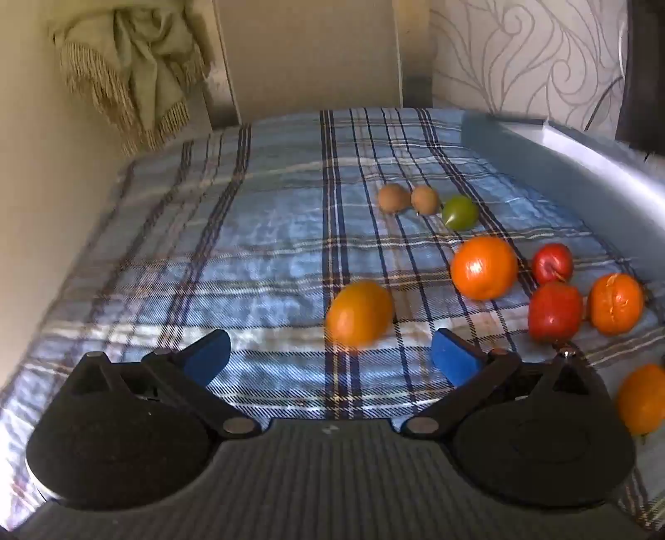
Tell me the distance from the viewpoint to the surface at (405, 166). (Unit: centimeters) 31.0 cm
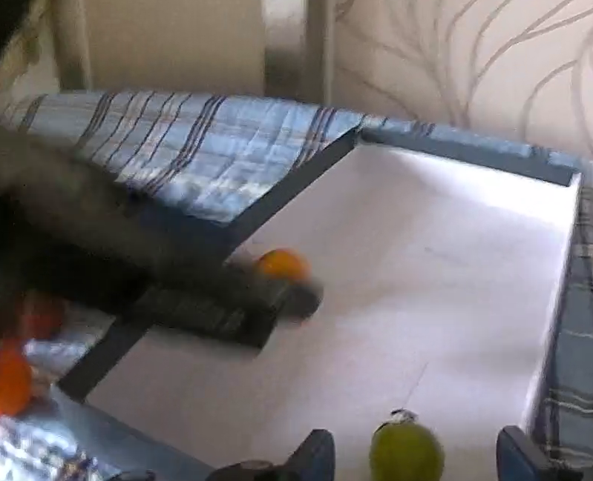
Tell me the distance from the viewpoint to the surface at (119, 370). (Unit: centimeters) 23.2 cm
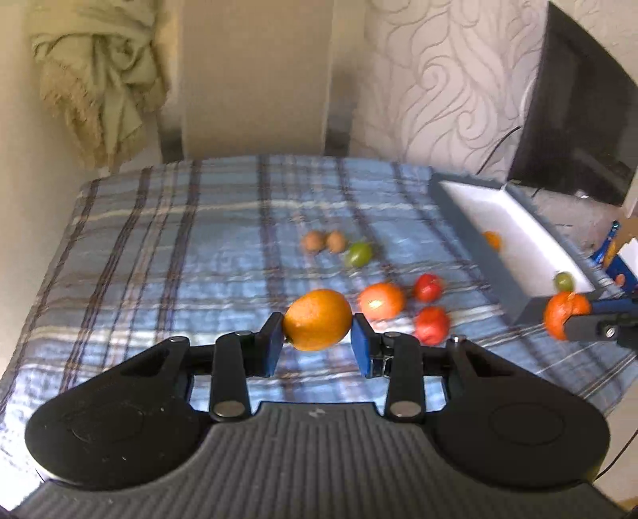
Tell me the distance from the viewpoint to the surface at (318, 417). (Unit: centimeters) 5.8 cm
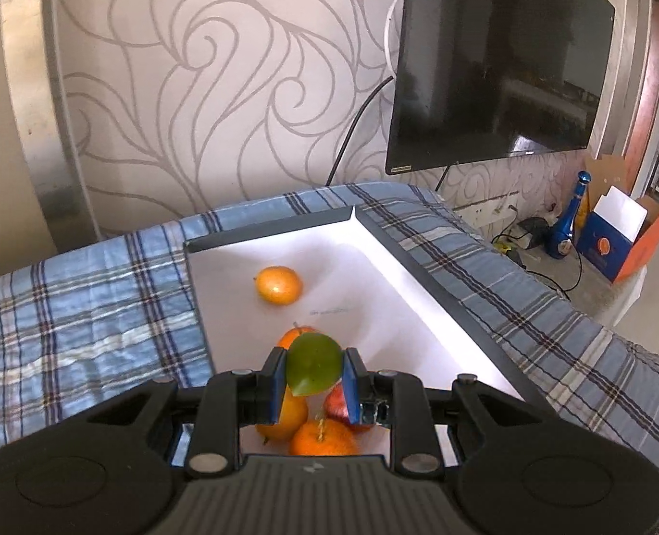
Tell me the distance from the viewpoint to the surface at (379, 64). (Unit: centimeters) 52.5 cm
